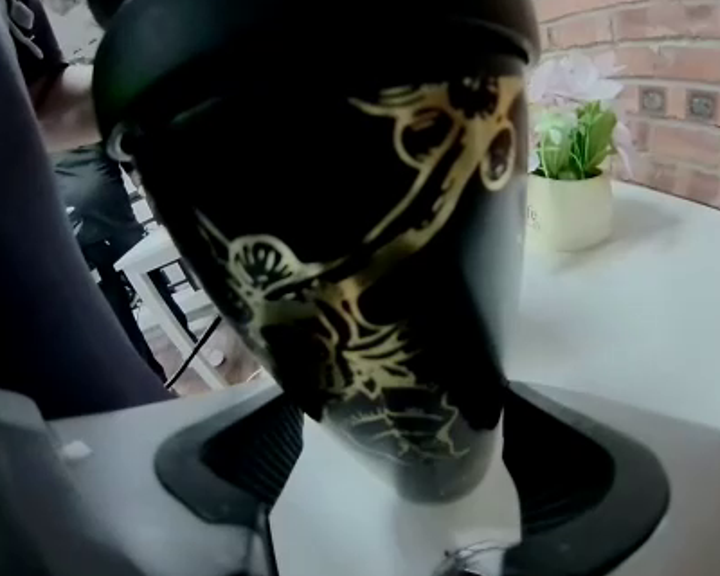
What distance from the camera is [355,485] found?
147 millimetres

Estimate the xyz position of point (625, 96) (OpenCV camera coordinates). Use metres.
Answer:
(0.419, -0.299, 0.242)

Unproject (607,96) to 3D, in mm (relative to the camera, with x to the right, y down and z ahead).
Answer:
(201, -155, 133)

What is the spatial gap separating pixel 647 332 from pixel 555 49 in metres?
0.536

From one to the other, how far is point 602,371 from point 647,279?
124 millimetres

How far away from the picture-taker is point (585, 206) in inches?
8.14

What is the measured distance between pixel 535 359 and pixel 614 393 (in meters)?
0.059

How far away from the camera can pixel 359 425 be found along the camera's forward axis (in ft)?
0.201

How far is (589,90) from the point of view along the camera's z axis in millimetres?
143

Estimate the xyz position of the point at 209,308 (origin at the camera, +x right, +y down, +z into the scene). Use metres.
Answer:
(-1.116, 0.170, 1.948)

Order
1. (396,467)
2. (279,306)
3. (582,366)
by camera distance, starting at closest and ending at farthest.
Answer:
(279,306) < (396,467) < (582,366)

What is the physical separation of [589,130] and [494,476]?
0.933 feet

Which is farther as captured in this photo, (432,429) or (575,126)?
(575,126)

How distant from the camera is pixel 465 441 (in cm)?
7.0

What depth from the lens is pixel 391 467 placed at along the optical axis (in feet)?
0.253

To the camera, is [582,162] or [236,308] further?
[582,162]

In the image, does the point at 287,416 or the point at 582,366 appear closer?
the point at 287,416

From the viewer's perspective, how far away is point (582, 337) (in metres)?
0.164

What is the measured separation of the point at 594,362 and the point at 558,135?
181 millimetres

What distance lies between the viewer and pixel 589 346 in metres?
0.156

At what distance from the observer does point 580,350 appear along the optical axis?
0.517 feet

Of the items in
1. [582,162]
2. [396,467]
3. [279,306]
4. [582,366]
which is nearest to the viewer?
[279,306]

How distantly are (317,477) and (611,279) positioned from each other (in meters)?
0.287
